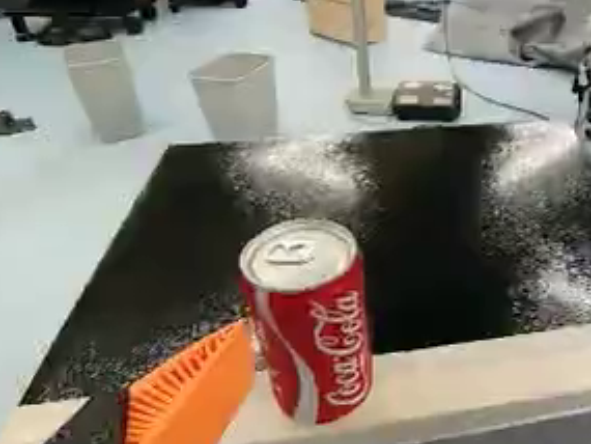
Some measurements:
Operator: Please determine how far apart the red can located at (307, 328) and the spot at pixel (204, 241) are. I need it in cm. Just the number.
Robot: 23.7
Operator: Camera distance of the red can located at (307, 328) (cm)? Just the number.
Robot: 25.3
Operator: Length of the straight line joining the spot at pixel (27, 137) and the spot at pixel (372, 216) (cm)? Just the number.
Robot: 273.4
